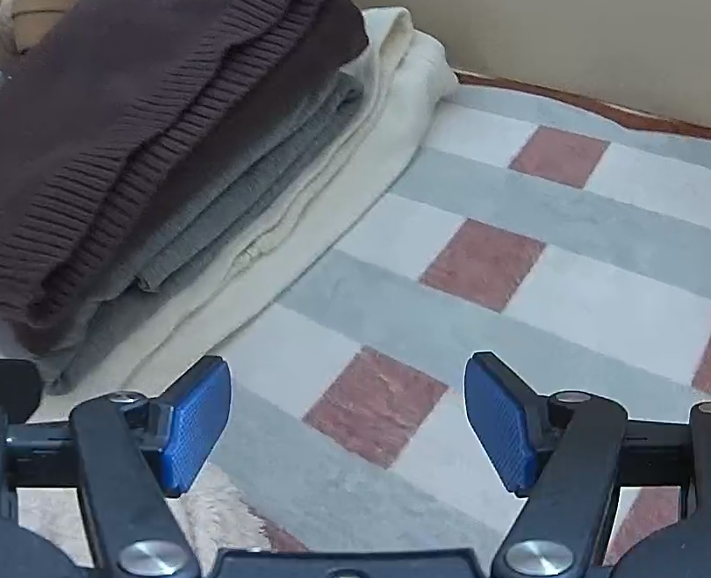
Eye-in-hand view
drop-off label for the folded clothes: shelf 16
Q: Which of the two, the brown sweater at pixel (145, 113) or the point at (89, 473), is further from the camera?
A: the brown sweater at pixel (145, 113)
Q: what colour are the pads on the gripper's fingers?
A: the pads are blue.
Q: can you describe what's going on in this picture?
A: a gripper with two open jaws is held over a checked fabric surface, with nothing between its fingers. a stack of folded clothes or knits sits off to the left, and there's a plain wall at the back.
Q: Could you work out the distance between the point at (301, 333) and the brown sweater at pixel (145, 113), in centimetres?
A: 19.3 centimetres
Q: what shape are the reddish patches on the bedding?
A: they're roughly square or rectangular.
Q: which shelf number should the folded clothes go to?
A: shelf 16
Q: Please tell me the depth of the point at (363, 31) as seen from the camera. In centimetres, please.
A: 49.5 centimetres
